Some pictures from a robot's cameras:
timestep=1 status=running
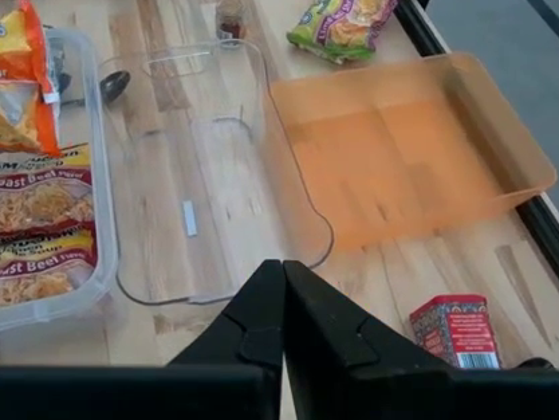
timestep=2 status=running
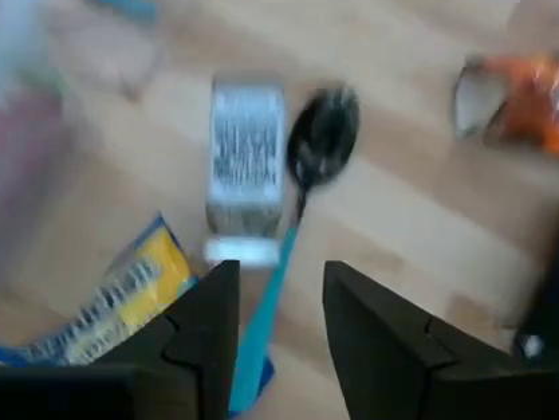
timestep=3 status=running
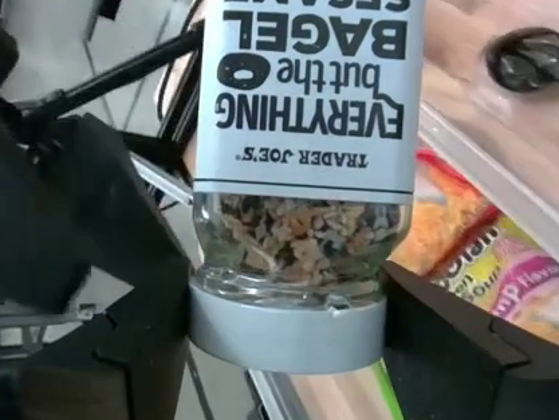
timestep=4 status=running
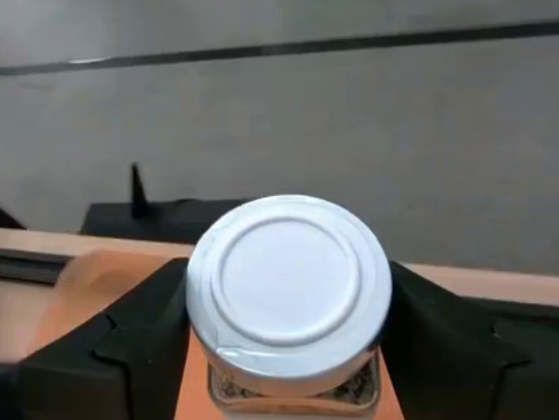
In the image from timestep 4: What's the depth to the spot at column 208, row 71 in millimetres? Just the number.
1881

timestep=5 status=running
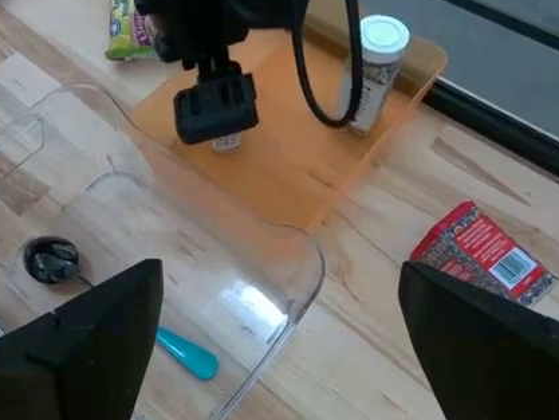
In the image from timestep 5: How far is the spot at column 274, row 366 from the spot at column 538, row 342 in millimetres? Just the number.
300

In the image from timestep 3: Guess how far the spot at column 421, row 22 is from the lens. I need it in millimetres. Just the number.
85

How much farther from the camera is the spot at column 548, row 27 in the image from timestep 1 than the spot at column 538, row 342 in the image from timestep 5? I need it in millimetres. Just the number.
2015

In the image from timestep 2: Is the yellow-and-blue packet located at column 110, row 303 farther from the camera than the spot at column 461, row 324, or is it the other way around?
spot at column 461, row 324

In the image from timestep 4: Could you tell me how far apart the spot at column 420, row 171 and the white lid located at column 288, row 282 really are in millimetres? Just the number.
1367

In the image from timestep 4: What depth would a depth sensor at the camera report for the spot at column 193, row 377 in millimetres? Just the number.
259

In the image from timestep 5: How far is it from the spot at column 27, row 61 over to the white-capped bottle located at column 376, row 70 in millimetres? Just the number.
398

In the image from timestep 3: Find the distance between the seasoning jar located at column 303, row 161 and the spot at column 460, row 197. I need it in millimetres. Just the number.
224

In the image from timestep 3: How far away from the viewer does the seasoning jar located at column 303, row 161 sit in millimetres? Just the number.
82

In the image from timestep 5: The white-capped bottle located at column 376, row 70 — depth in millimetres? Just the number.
375

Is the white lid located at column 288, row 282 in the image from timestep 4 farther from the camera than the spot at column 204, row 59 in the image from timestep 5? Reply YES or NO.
NO

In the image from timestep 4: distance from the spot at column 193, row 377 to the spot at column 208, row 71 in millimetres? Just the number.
1788

